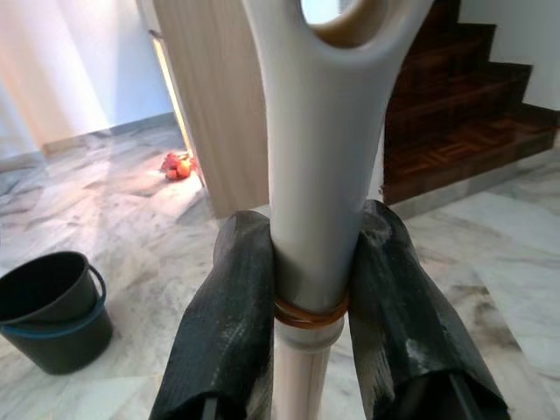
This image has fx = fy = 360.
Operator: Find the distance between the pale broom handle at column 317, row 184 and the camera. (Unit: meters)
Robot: About 0.067 meters.
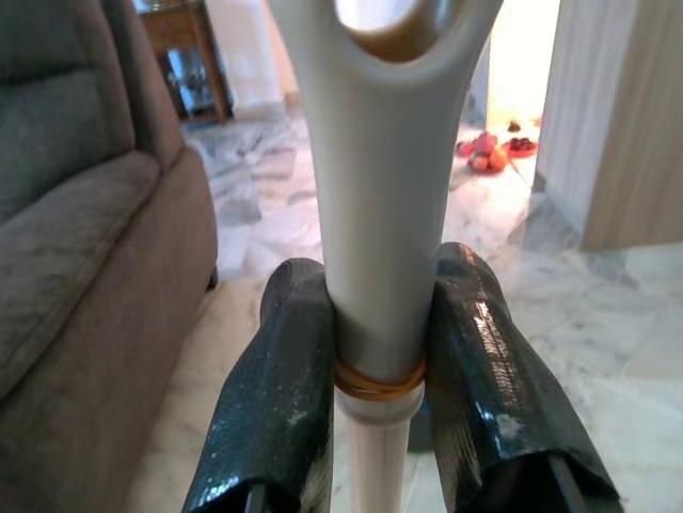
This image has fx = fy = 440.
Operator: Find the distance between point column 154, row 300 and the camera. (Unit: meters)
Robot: About 0.897 meters.
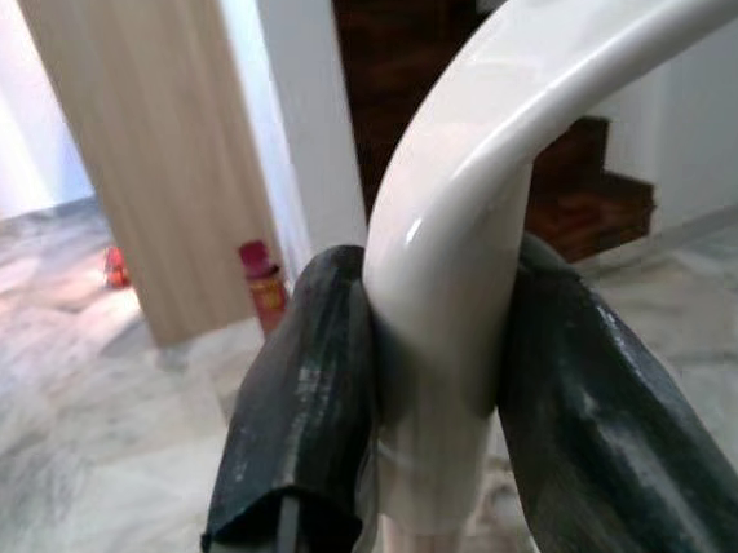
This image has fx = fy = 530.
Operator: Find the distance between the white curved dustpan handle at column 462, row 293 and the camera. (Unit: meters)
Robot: About 0.067 meters.
